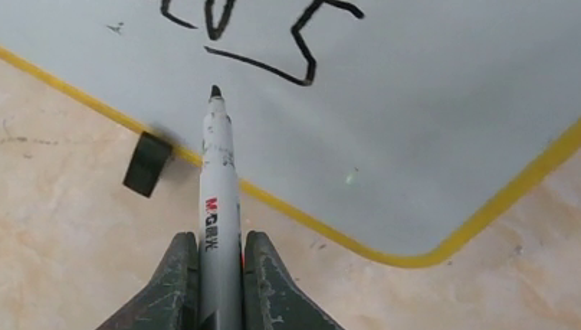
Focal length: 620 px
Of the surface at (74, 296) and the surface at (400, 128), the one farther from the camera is the surface at (74, 296).
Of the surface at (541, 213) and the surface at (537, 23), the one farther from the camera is the surface at (541, 213).
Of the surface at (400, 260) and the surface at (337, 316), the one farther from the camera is the surface at (337, 316).
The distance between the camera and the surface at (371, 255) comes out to 244 mm.
